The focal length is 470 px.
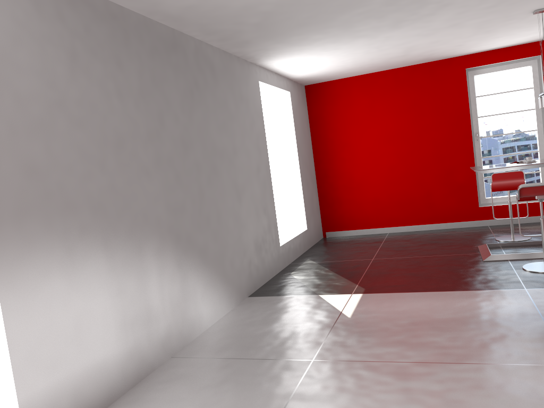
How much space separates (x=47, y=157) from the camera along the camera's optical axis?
8.56ft

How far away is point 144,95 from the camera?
354 cm

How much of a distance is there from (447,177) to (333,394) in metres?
5.45

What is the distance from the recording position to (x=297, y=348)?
134 inches

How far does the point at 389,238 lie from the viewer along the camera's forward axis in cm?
721

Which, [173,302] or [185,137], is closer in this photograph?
[173,302]

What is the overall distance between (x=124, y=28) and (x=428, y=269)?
150 inches

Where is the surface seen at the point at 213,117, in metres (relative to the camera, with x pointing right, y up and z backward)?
(-0.57, 0.85, -4.60)

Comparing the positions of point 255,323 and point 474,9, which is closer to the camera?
point 255,323

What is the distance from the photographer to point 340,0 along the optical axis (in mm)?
3874

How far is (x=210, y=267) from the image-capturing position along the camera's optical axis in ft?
13.9

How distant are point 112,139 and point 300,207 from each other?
14.4ft

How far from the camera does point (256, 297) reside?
192 inches

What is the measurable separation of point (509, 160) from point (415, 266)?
300cm

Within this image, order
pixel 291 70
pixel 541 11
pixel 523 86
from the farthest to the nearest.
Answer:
pixel 523 86
pixel 291 70
pixel 541 11

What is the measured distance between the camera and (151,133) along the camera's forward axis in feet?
11.7

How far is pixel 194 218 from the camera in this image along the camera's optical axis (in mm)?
4056

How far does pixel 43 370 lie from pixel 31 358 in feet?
0.35

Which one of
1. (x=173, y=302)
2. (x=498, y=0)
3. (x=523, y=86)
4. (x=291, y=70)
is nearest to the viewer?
(x=173, y=302)

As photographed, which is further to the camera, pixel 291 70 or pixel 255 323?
pixel 291 70

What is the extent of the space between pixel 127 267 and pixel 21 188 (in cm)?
94

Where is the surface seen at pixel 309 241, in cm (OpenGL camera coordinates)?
(59, -58, -733)

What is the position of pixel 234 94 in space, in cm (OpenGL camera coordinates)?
(-41, 119, -513)
